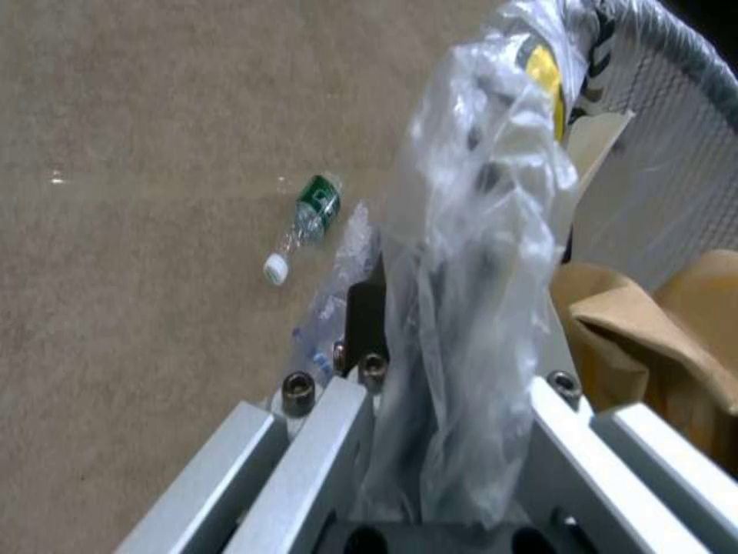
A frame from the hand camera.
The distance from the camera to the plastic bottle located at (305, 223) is 22.5 in.
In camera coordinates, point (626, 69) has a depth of 5.3 in.
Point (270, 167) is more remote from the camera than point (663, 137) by 19.5 in.
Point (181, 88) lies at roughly 26.3 in from the camera.
